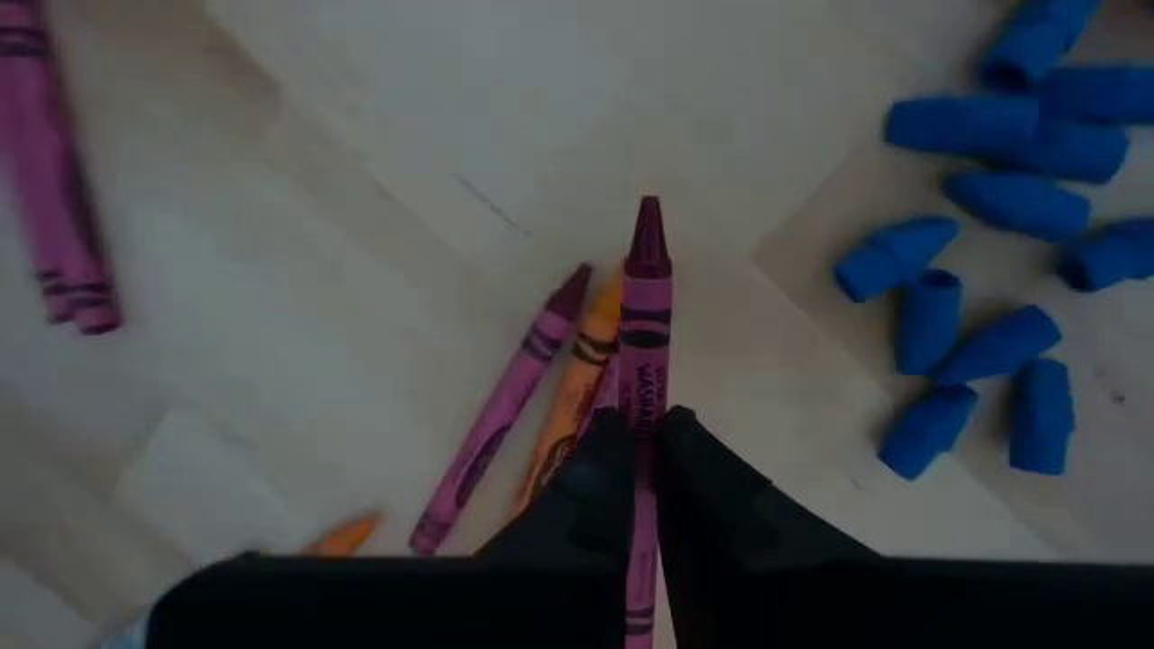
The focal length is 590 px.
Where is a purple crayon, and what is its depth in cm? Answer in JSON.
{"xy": [62, 233], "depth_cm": 14.9}
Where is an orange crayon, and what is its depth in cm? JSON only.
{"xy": [595, 345], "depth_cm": 13.9}
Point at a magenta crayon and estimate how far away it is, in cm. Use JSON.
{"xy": [550, 327], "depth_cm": 14.0}
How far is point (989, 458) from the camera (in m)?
0.138
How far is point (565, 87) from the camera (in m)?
0.128
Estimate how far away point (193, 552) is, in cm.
18.0
